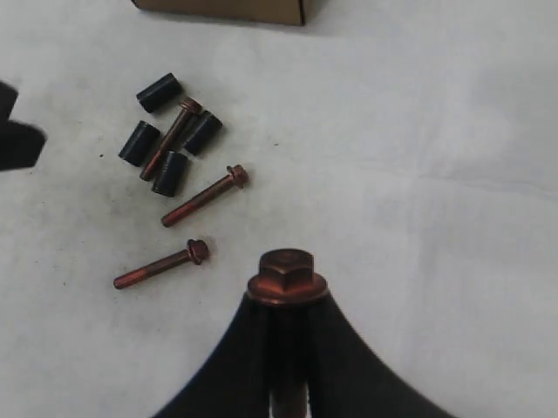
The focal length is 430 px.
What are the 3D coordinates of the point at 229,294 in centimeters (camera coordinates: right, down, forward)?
(-4.0, 7.8, 31.2)

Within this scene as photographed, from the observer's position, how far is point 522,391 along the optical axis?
275 millimetres

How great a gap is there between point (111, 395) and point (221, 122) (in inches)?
8.54

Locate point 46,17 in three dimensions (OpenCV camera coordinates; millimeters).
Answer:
(-205, -149, 371)

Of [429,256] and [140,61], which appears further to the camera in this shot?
[140,61]

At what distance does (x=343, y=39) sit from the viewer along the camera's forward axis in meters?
0.34

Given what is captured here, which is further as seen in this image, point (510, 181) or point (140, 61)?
point (140, 61)

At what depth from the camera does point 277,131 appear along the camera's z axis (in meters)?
0.33

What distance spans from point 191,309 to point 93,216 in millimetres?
108

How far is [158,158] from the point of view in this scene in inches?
12.97

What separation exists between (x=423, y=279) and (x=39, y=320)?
286 mm

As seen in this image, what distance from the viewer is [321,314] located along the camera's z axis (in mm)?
99

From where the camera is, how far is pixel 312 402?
0.10 m

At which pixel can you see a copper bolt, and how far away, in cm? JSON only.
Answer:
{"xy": [286, 272], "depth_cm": 9.9}

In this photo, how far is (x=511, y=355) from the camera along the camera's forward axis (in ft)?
0.92

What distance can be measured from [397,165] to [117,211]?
21.8 cm

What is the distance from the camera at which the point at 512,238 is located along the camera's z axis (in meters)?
0.29
